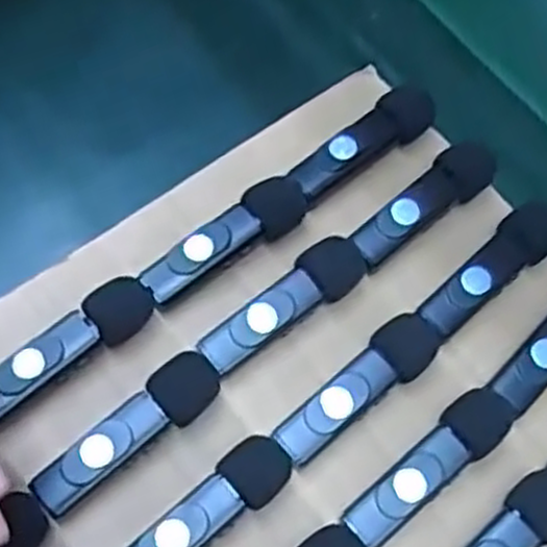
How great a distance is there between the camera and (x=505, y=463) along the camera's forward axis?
0.270 m

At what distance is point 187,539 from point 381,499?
0.198ft

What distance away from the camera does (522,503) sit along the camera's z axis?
0.253 m

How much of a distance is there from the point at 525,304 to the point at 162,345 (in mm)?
131

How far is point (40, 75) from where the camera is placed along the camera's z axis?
35.5 cm

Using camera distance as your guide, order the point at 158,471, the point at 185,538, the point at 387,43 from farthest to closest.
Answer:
the point at 387,43 → the point at 158,471 → the point at 185,538

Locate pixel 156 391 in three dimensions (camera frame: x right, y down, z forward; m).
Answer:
(-0.037, 0.037, 0.260)

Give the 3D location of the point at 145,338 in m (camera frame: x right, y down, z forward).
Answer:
(-0.043, 0.022, 0.277)

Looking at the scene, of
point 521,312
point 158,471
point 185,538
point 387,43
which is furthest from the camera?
point 387,43

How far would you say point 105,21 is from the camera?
0.364 m

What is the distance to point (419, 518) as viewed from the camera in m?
0.261

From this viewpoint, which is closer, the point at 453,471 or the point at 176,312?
the point at 453,471

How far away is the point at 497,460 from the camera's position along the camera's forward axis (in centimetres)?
26.9

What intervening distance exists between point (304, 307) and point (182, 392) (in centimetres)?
4.9

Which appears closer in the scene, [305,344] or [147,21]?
[305,344]

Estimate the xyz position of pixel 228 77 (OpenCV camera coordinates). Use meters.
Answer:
(-0.019, -0.083, 0.352)

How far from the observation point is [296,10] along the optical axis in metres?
0.360

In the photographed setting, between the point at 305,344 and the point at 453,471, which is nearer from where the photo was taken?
the point at 453,471

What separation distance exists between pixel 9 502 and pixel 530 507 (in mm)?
159

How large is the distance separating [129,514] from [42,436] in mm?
38

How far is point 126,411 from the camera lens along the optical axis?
256 mm

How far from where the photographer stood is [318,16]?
361mm
